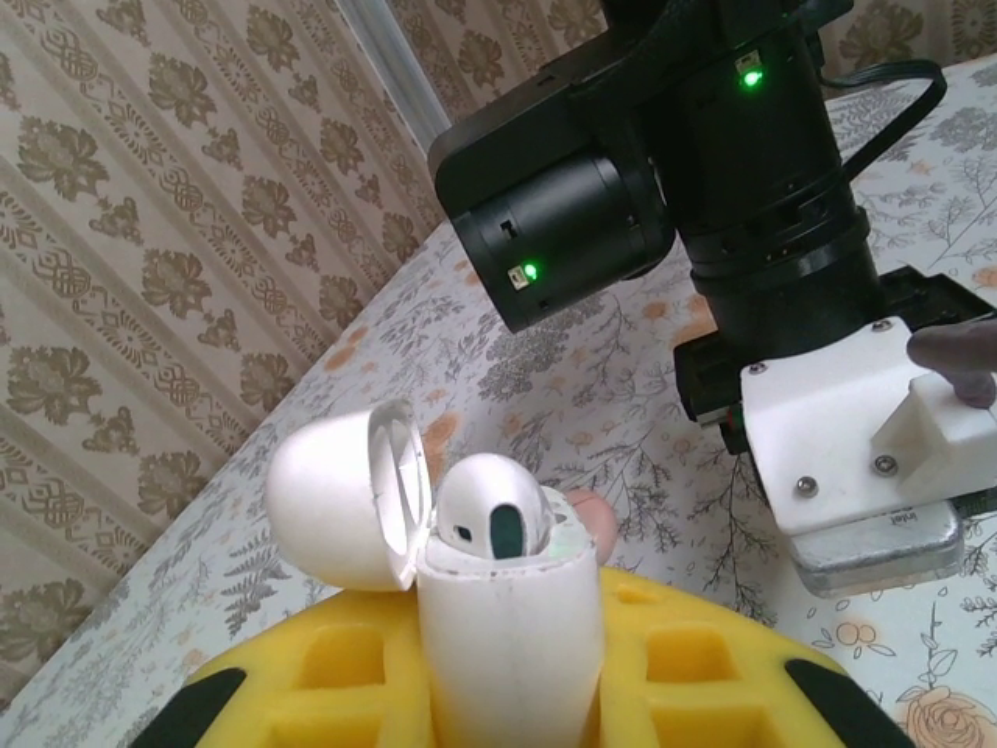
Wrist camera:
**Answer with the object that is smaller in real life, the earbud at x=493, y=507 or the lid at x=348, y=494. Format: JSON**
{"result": "earbud"}

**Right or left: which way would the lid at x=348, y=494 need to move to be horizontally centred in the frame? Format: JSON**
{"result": "right"}

